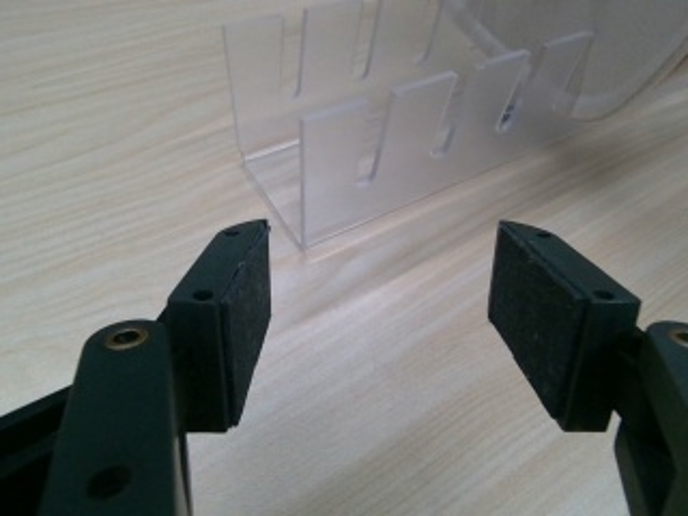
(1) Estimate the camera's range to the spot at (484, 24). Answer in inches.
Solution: Around 9.8 inches.
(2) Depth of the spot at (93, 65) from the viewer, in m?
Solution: Roughly 0.280 meters.
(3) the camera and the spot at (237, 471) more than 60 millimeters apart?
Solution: Yes
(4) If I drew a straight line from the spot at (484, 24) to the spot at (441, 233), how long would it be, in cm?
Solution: roughly 12.3 centimeters
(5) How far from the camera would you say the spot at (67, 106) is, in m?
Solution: It's 0.256 meters away.
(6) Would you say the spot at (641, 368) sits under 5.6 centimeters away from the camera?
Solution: No
